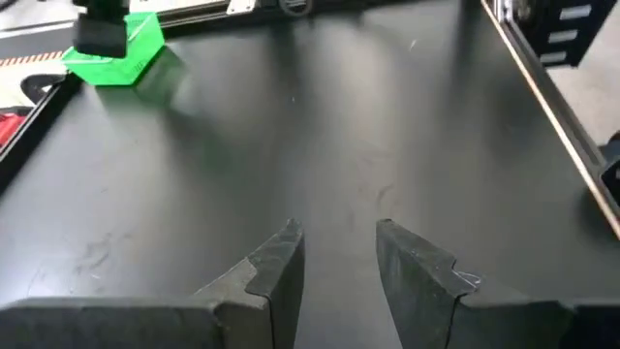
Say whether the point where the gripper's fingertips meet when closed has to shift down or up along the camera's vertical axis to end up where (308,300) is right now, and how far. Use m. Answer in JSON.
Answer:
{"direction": "down", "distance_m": 0.091}

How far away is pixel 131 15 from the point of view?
568 mm

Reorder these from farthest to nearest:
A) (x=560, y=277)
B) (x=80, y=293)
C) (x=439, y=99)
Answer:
(x=439, y=99), (x=80, y=293), (x=560, y=277)

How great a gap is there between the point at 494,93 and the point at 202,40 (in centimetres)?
49.0

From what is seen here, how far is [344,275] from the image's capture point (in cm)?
28.8

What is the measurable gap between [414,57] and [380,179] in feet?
0.721

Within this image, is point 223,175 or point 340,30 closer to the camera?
point 223,175

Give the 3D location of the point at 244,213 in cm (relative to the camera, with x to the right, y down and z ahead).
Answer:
(-7.4, 3.9, 34.4)

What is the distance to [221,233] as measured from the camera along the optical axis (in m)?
0.334

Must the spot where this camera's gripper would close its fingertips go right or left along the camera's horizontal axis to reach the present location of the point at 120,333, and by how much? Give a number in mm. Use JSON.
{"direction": "left", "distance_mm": 32}

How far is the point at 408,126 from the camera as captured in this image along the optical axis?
1.243 ft

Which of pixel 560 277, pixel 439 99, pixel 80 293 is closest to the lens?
pixel 560 277

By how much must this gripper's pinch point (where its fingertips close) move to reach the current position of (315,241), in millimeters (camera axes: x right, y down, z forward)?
(-7, 45, 203)

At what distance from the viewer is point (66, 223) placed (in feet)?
1.239

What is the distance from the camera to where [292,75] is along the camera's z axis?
0.475 m

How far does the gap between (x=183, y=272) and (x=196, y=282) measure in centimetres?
1.9

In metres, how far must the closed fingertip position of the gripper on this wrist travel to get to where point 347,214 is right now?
0.217

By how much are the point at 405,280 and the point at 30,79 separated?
71.9 cm

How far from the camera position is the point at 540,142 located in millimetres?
336

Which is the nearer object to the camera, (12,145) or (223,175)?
(223,175)

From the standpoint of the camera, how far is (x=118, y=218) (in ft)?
1.210

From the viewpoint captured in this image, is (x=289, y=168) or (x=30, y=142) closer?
(x=289, y=168)

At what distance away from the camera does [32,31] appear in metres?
2.799

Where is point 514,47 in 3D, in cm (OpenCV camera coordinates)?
(28.2, -18.2, 43.2)

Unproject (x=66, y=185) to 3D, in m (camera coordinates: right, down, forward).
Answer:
(-0.330, 0.011, 0.416)

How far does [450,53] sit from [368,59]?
11.6 centimetres

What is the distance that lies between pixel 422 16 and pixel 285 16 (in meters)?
0.242
